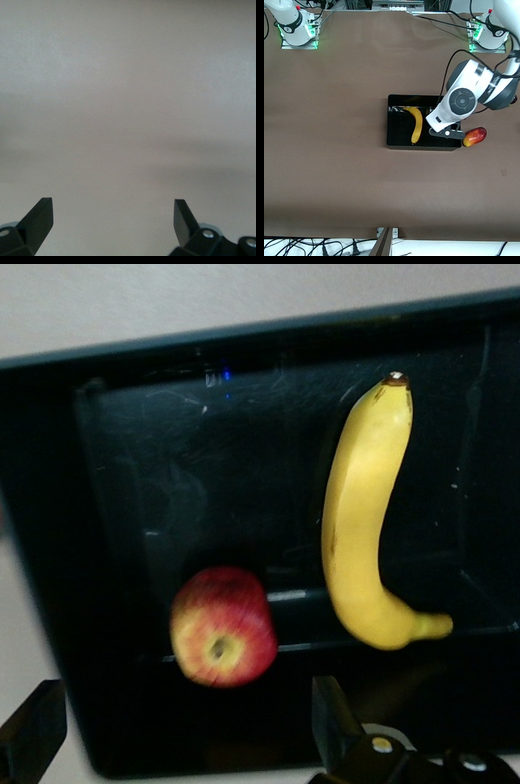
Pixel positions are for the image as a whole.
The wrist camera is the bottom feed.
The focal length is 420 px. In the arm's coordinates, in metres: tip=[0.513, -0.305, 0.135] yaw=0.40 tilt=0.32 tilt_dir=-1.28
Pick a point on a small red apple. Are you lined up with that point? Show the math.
Small red apple: pixel (223, 626)
Spot straight below the gripper: (209, 537)
Gap right in the picture ≈ 0.011 m
Gap up in the picture ≈ -0.031 m
Picture right, in the arm's axes = (cos(yaw), sin(yaw)) = (cos(0.40), sin(0.40)) = (0.921, 0.389)
Picture up, in the arm's axes = (-sin(yaw), cos(yaw)) = (-0.389, 0.921)
Move = gap right × picture right + gap up × picture up = 0.011 × (0.921, 0.389) + (-0.031) × (-0.389, 0.921) = (0.022, -0.024) m
Goal = tip + move = (0.513, -0.305) + (0.022, -0.024) = (0.535, -0.329) m
Distance to move = √(0.022² + (-0.024)²) = 0.033 m
Lined up (within 0.02 m)? 0.033 ≥ 0.02, so no
